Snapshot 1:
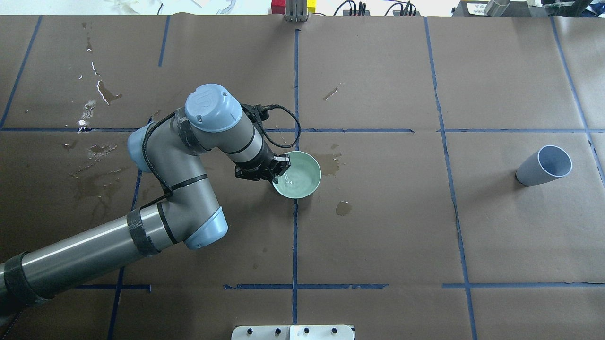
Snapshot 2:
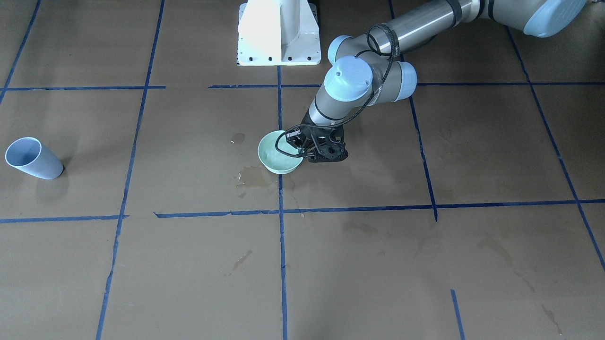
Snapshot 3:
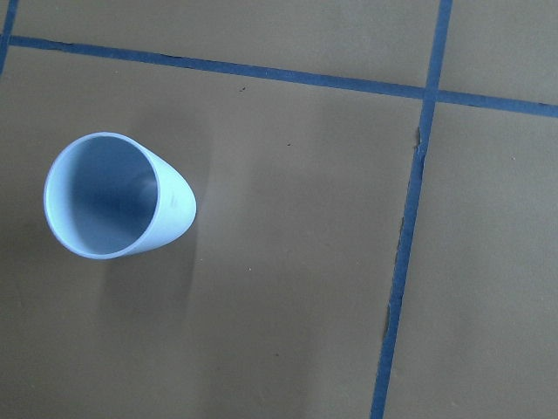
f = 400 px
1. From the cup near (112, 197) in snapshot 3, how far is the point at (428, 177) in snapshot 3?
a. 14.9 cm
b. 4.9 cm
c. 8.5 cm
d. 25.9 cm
d
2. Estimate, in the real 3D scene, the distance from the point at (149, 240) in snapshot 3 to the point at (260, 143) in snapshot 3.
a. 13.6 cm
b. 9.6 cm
a
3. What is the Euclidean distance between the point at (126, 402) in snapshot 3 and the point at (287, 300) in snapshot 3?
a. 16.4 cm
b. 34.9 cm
a
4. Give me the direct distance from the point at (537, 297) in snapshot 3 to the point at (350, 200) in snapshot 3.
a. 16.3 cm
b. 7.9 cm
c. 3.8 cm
a
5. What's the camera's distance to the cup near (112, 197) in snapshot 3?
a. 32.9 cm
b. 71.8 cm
a
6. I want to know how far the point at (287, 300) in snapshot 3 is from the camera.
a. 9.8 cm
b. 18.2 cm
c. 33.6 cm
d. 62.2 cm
c
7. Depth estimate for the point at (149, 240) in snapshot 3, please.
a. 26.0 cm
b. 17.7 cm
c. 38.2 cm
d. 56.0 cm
a
